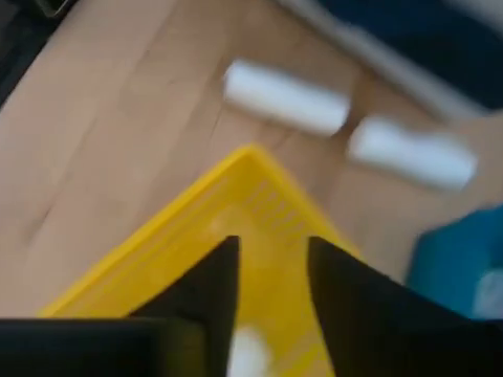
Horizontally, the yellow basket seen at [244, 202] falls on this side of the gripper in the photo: left
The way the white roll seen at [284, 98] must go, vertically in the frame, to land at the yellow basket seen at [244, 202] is down.
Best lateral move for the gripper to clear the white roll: left.
